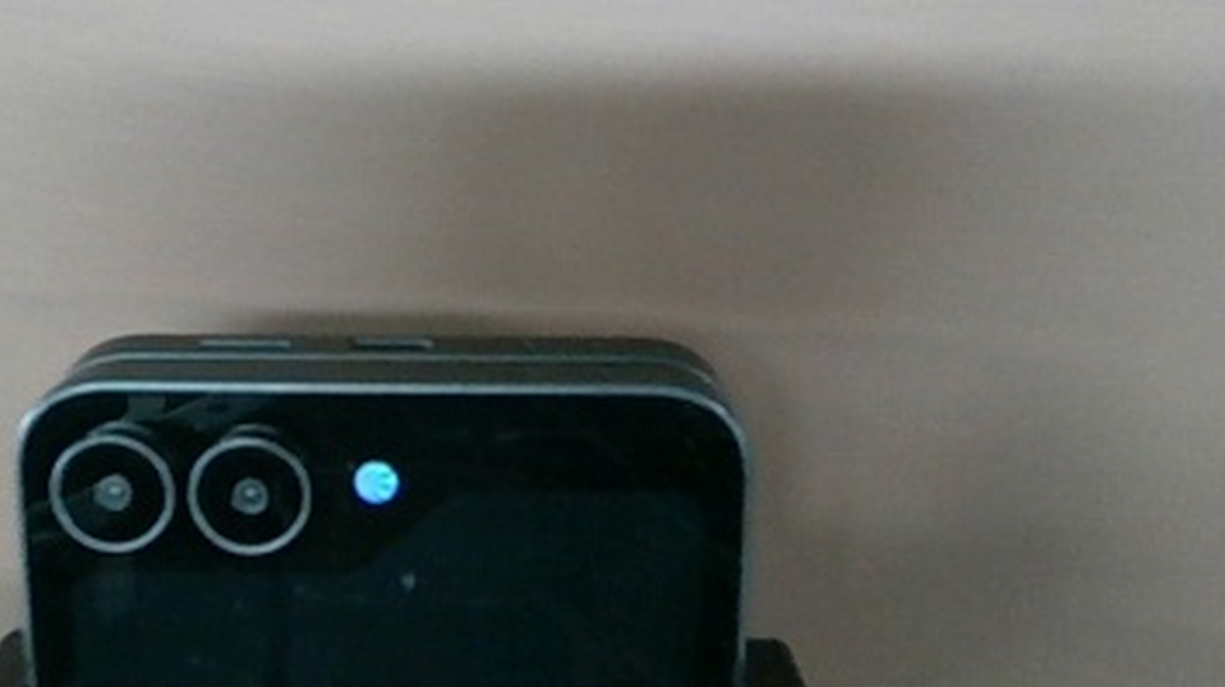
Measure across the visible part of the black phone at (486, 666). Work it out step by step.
Real size ≈ 7.1 cm
Edges: (32, 666), (740, 666)
Size in the image = 740 - 32 = 708 px
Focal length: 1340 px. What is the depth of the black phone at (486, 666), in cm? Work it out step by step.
Depth = focal length · real size / size in the image = 1340 · 7.1 / 708 = 13.4 cm
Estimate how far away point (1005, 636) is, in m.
0.169
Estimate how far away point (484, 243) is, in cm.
16.9
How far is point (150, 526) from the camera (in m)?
0.130
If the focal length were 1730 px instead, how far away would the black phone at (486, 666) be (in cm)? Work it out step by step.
Depth = focal length · real size / size in the image = 1730 · 7.1 / 708 = 17.3 cm
